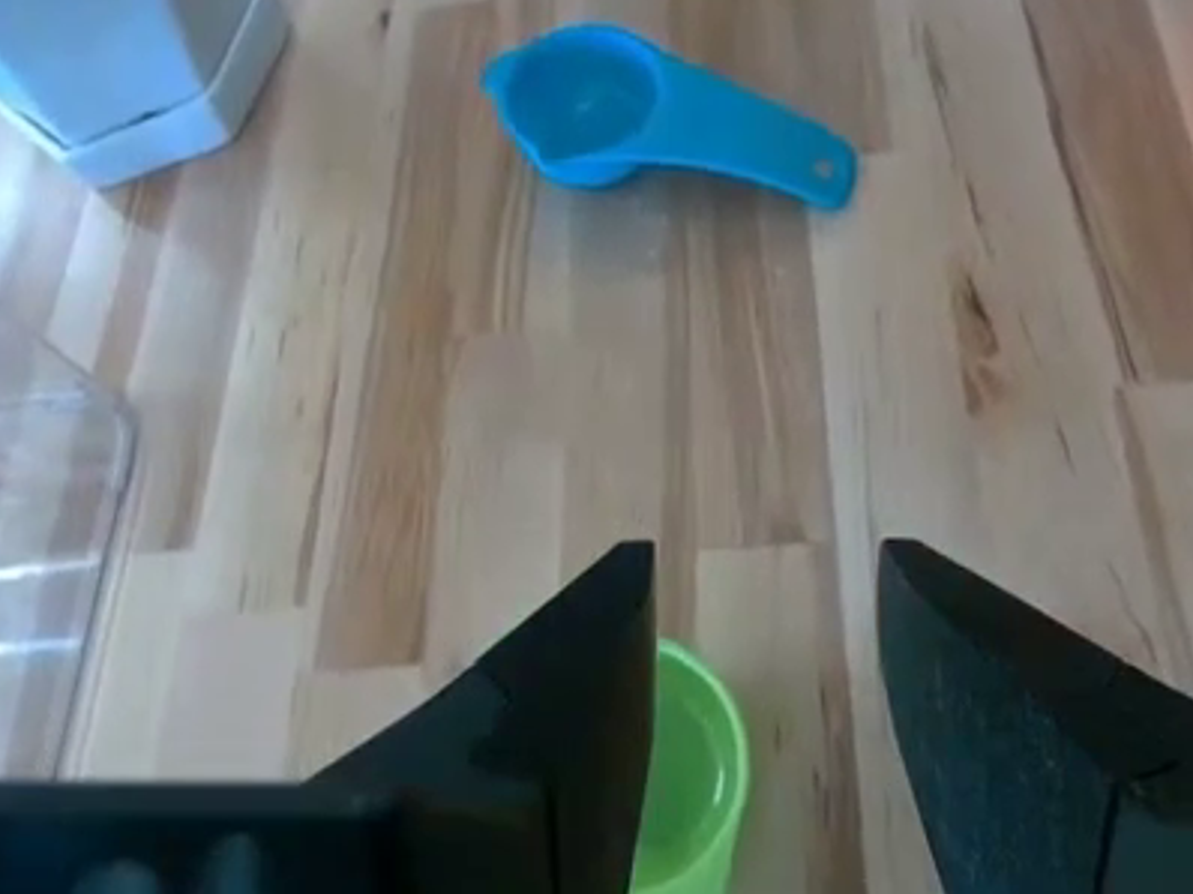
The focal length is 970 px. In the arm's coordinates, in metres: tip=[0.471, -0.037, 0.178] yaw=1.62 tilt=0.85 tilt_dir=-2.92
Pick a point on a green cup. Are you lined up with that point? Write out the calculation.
Green cup: pixel (693, 790)
Where the gripper would land if lowered vertically: (863, 790)
Offset right in the picture ≈ -0.047 m
Offset up in the picture ≈ 0.000 m
Picture right, in the arm's axes = (cos(yaw), sin(yaw)) = (cos(1.62), sin(1.62)) = (-0.049, 0.999)
Picture up, in the arm's axes = (-sin(yaw), cos(yaw)) = (-0.999, -0.049)
Move = offset right × picture right + offset up × picture up = -0.047 × (-0.049, 0.999) + 0.000 × (-0.999, -0.049) = (0.002, -0.047) m
New position = tip + move = (0.471, -0.037) + (0.002, -0.047) = (0.473, -0.084) m
Length of the move = √(0.002² + (-0.047)²) = 0.047 m
Lined up (within 0.02 m)? 0.047 ≥ 0.02, so no
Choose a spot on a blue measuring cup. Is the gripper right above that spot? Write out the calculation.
Blue measuring cup: pixel (612, 109)
Where the gripper would land if lowered vertically: (863, 790)
Offset right in the picture ≈ -0.070 m
Offset up in the picture ≈ 0.236 m
Picture right, in the arm's axes = (cos(yaw), sin(yaw)) = (cos(1.62), sin(1.62)) = (-0.049, 0.999)
Picture up, in the arm's axes = (-sin(yaw), cos(yaw)) = (-0.999, -0.049)
Move = offset right × picture right + offset up × picture up = -0.070 × (-0.049, 0.999) + 0.236 × (-0.999, -0.049) = (-0.232, -0.081) m
New position = tip + move = (0.471, -0.037) + (-0.232, -0.081) = (0.239, -0.118) m
Length of the move = √((-0.232)² + (-0.081)²) = 0.246 m
Lined up (within 0.02 m)? 0.246 ≥ 0.02, so no
